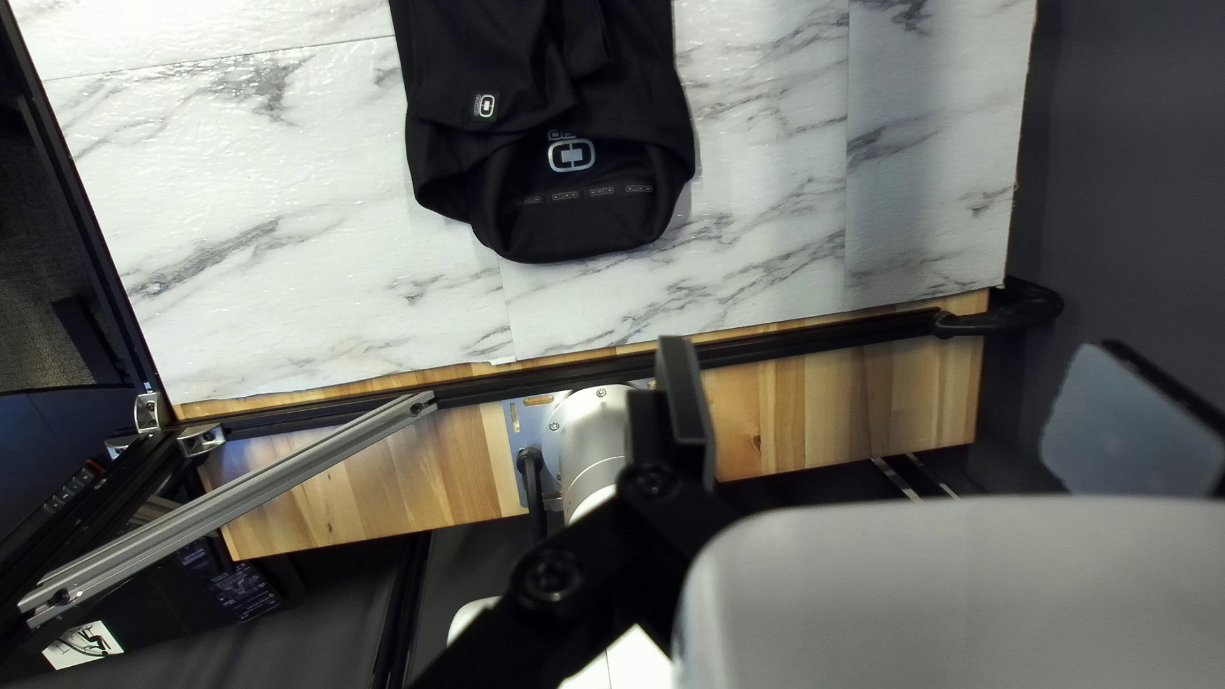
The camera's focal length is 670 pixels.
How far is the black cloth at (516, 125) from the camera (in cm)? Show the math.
Actual span ≈ 21.6 cm
Opposite edges: (406, 138), (687, 107)
Apparent span = √((687 - 406)² + (138 - 107)²) = 283 px
Distance from the camera = focal length × actual span / apparent span = 670 × 21.6 / 283 = 51.1 cm
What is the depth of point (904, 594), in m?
0.067
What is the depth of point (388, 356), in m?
0.598
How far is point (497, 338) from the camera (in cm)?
60.1
